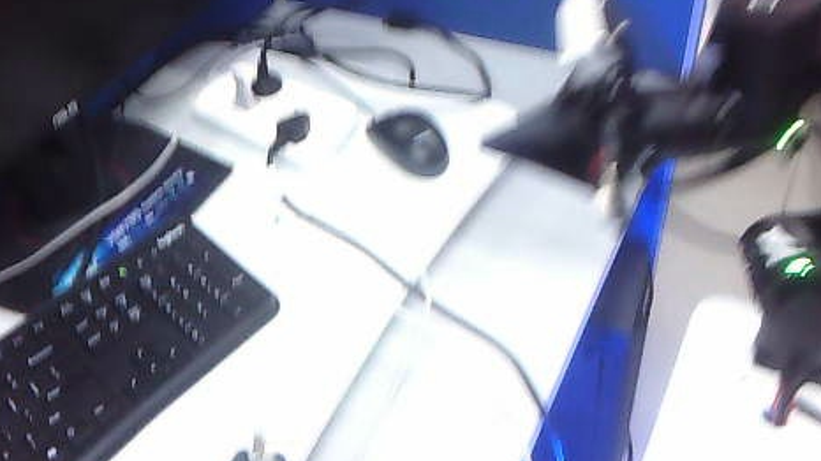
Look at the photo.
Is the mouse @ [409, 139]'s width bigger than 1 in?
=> Yep
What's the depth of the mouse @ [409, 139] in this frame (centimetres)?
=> The distance from the camera to the mouse @ [409, 139] is 79.9 cm.
